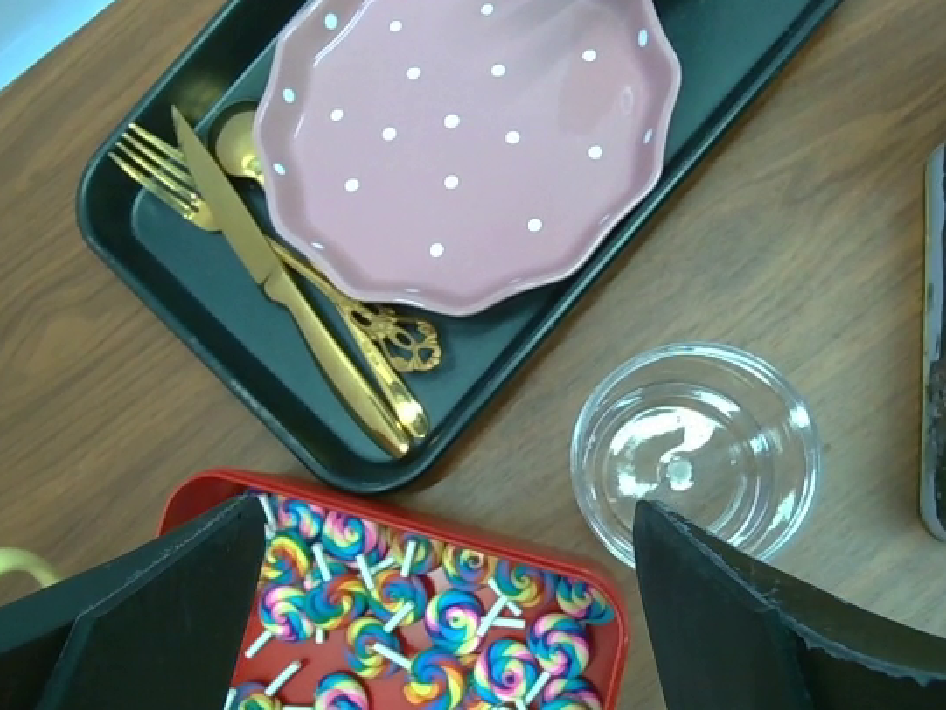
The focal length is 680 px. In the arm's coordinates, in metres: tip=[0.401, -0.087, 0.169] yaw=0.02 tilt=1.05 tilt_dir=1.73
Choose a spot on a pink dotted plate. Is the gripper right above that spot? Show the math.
Pink dotted plate: at (460, 128)
Spot straight below the gripper: (543, 523)
Error right in the image: about -0.034 m
Error up in the image: about 0.184 m
Image right, in the arm's axes = (cos(yaw), sin(yaw)) = (cos(0.02), sin(0.02)) = (1.000, 0.020)
Image up, in the arm's axes = (-sin(yaw), cos(yaw)) = (-0.020, 1.000)
Move = error right * image right + error up * image up = -0.034 * (1.000, 0.020) + 0.184 * (-0.020, 1.000) = (-0.038, 0.183) m
Goal = tip + move = (0.401, -0.087) + (-0.038, 0.183) = (0.363, 0.096) m
Length of the move = sqrt((-0.038)^2 + 0.183^2) = 0.187 m
Lined up (within 0.02 m)? 0.187 >= 0.02, so no
